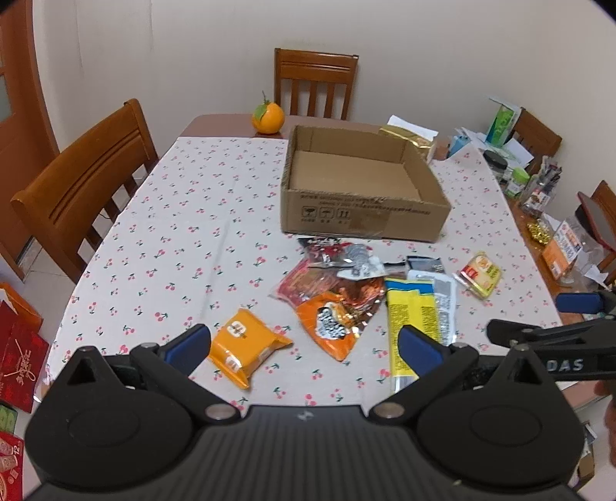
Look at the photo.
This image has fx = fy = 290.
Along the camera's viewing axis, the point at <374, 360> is 12 in out.
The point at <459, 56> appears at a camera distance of 41 in.
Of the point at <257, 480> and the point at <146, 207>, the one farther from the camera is the point at <146, 207>.
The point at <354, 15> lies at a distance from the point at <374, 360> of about 55 in.
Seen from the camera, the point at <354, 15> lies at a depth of 38 in.
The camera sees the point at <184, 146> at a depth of 24 in.
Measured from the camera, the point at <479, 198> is 22 in away.
